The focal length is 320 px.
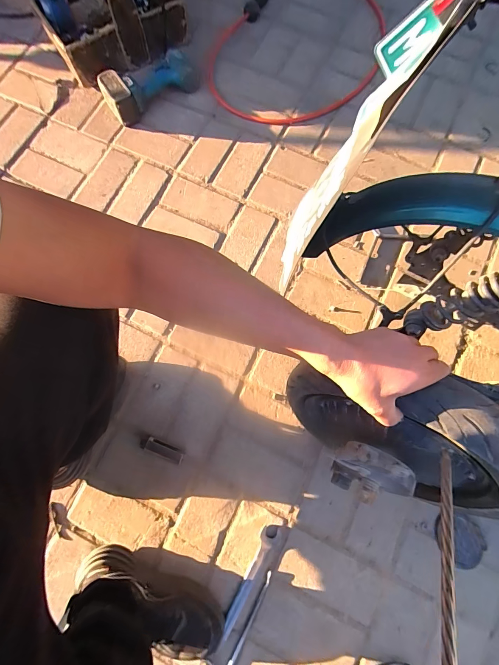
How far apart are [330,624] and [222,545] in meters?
0.23

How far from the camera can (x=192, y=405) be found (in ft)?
2.19

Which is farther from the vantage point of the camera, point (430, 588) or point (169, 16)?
point (169, 16)

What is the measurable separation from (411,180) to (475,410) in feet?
0.89

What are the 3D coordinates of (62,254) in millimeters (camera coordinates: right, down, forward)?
(-138, -58, 236)

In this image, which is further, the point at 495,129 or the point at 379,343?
the point at 495,129

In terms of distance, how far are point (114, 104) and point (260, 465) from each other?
947 millimetres

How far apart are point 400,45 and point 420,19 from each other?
0.076 ft

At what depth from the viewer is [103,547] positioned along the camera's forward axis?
1.930 feet

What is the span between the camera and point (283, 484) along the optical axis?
63.2 cm

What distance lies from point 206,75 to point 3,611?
1.11m

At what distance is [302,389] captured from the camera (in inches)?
18.59

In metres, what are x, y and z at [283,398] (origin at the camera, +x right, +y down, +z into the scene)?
(0.071, 0.140, 0.674)

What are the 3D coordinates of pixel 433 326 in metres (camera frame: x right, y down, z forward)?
(0.222, -0.007, 0.386)

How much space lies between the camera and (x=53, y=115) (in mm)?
862

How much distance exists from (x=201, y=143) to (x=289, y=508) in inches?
34.81

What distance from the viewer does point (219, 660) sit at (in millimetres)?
551

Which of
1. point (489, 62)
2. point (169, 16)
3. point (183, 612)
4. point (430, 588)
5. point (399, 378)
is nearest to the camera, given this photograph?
point (399, 378)

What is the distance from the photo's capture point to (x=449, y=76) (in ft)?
2.98

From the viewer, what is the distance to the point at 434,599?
572 millimetres

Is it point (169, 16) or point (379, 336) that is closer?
point (379, 336)

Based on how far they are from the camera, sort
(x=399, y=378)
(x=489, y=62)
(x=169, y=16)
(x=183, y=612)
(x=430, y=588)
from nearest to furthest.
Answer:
1. (x=399, y=378)
2. (x=183, y=612)
3. (x=430, y=588)
4. (x=169, y=16)
5. (x=489, y=62)

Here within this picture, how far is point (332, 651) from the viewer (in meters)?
0.56
